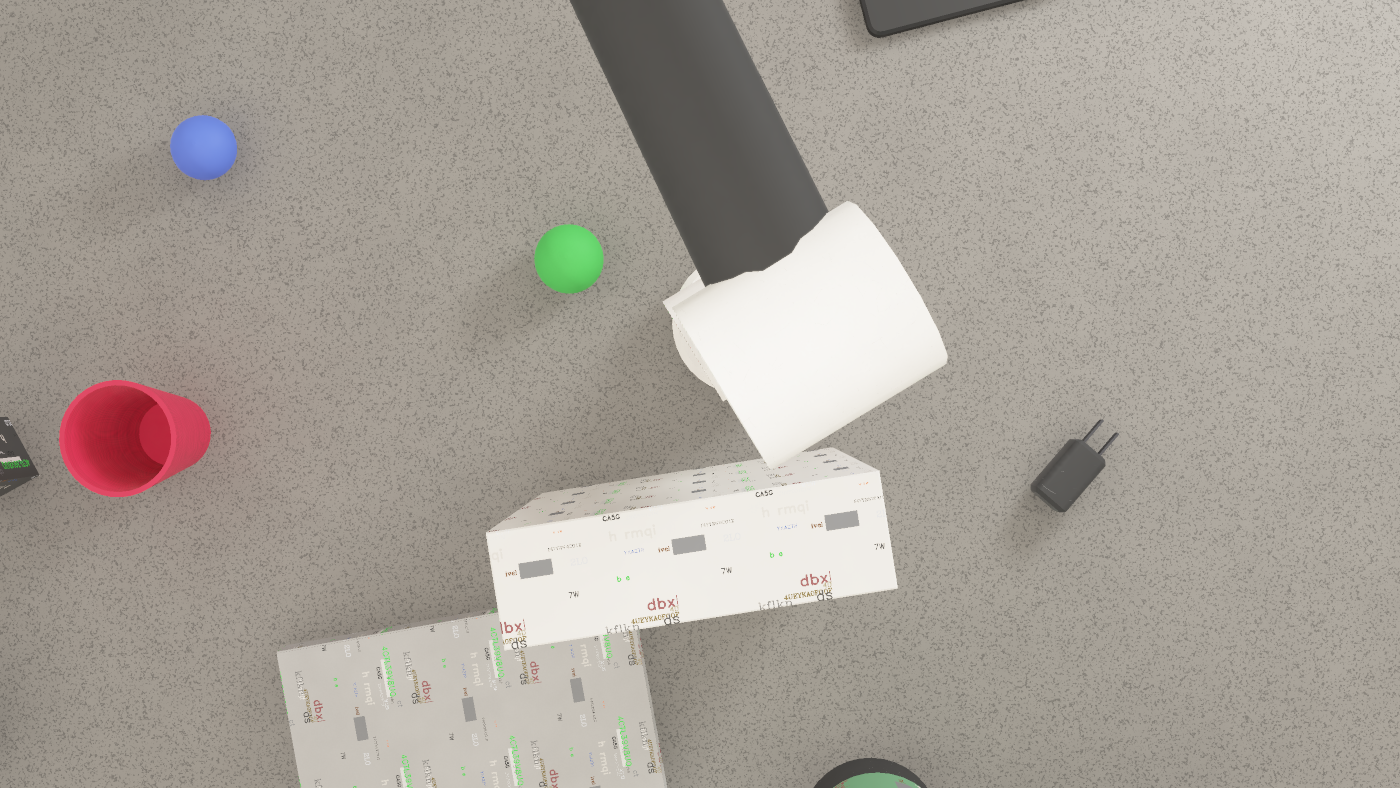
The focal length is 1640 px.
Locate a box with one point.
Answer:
(690, 547)

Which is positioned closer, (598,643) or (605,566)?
(605,566)

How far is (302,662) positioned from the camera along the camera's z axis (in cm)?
101.5

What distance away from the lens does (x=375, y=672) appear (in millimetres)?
1015

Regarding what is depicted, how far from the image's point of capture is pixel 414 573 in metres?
1.041

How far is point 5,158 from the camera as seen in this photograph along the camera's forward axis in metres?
1.040

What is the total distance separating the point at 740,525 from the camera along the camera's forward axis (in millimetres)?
766

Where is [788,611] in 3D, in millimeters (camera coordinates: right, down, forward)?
(56, 138, 1041)

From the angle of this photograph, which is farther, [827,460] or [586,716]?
[586,716]

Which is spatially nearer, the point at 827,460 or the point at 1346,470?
the point at 827,460

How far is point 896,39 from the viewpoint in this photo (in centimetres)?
103.8

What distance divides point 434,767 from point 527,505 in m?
0.199

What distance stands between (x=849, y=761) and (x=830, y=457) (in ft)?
0.739

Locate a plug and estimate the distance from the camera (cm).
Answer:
[1070,472], 101.5 cm

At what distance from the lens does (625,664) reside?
1.015 m

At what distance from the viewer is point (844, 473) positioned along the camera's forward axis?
2.574 feet

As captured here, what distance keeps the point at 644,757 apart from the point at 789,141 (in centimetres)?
53.6

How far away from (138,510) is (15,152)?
0.239 meters

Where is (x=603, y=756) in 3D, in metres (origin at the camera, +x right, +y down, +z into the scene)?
(-0.060, 0.224, 1.015)
